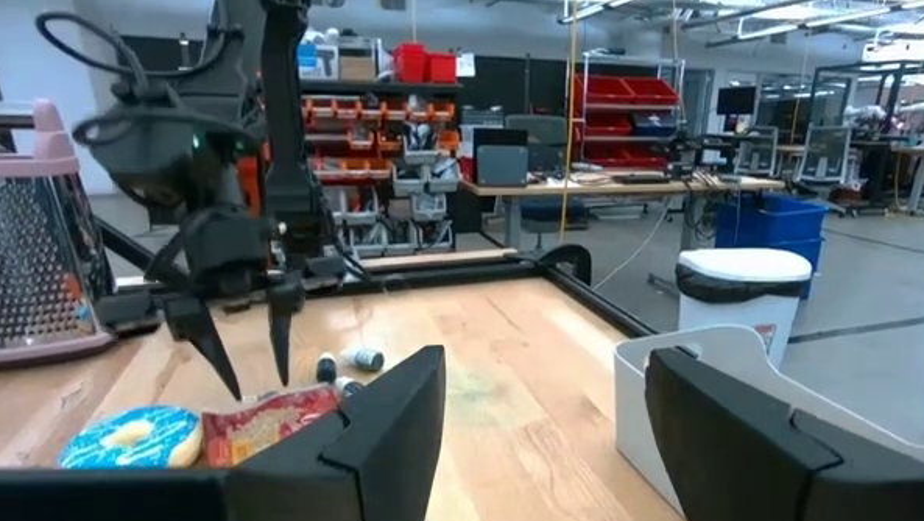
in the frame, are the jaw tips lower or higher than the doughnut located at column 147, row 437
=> higher
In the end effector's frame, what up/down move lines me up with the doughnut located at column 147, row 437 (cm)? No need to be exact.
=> 17 cm down
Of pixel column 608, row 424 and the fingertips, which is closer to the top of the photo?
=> the fingertips
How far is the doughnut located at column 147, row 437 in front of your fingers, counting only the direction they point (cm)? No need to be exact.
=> 20 cm
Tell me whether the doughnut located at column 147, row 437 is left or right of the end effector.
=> left
